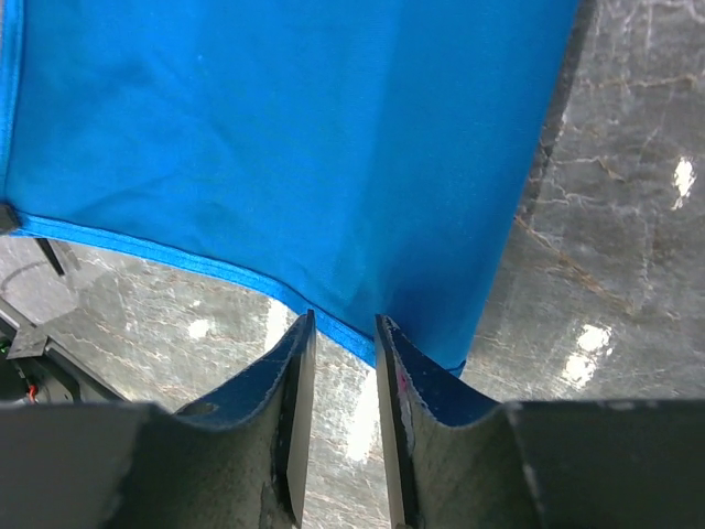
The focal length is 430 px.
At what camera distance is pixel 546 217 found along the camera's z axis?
132 millimetres

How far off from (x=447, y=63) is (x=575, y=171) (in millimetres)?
49

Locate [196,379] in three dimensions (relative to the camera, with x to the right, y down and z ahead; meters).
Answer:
(-0.100, 0.074, 0.280)

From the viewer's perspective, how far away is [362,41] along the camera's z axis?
5.39 inches

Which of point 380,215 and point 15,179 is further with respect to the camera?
point 15,179

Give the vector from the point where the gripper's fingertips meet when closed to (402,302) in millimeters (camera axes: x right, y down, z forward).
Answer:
(21, -7, 8)

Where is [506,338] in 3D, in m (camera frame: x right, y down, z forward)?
(0.056, 0.026, 0.153)

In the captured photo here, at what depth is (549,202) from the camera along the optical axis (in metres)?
0.13

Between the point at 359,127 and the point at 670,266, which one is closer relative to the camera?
the point at 670,266

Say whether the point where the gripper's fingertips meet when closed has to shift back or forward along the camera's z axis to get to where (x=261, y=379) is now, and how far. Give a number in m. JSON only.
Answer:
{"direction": "back", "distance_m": 0.059}

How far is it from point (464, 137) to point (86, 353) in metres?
0.37

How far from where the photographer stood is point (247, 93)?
0.553ft

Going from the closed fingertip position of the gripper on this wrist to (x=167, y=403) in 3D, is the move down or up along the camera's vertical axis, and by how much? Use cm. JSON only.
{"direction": "down", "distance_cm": 8.1}

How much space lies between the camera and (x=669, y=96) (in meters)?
0.11

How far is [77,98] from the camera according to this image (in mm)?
205

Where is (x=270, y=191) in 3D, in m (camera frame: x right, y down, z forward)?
(-0.033, -0.031, 0.178)

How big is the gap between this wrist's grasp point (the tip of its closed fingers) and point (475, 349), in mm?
52

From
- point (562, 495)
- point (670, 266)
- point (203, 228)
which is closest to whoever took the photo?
point (562, 495)

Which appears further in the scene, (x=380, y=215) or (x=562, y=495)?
(x=380, y=215)

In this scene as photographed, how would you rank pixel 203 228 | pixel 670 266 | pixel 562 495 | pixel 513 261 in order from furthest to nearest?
pixel 203 228 > pixel 513 261 > pixel 670 266 > pixel 562 495

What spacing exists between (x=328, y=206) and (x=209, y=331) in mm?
130

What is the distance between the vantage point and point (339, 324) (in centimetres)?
17.3

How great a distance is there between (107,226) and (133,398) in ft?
0.61

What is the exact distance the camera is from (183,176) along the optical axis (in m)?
0.20

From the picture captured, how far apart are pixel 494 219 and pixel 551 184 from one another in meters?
0.02

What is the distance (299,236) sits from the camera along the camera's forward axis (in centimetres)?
17.6

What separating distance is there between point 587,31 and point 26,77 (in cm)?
24.1
